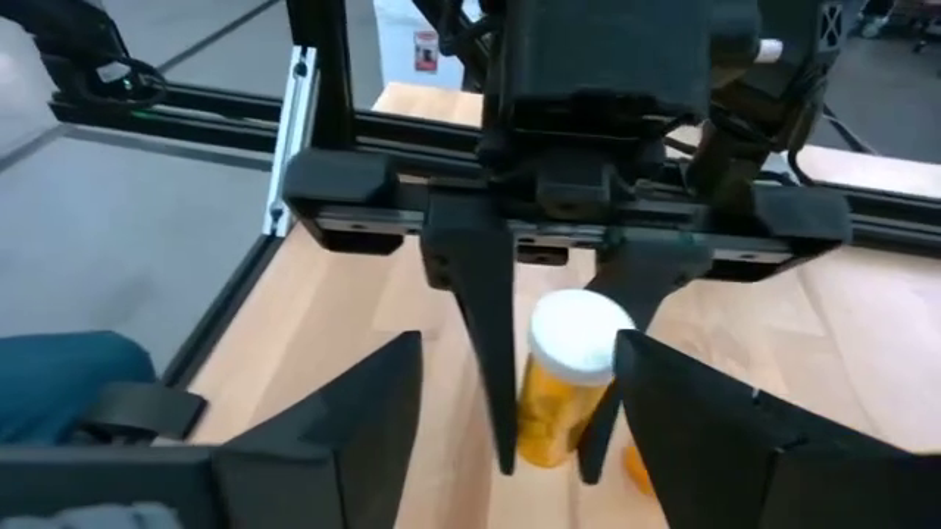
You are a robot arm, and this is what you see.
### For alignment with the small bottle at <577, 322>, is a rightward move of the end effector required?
yes

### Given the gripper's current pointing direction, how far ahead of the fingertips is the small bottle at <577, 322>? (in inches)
0.6

